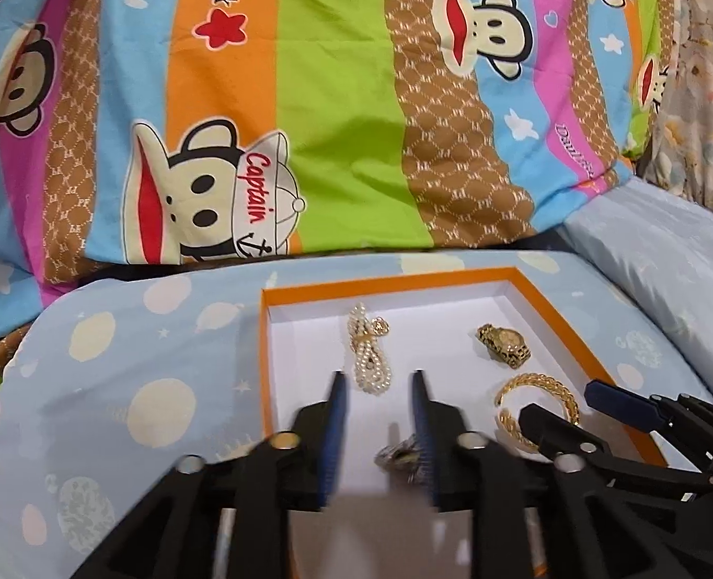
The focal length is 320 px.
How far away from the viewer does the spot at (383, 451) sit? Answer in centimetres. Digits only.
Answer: 15.6
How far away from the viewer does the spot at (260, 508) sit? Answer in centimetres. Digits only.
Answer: 5.4
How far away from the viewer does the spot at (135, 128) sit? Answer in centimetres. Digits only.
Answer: 25.0
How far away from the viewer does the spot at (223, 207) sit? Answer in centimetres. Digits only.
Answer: 31.0
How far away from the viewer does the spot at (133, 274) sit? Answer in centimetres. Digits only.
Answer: 31.0
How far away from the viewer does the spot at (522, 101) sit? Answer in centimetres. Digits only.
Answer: 40.4
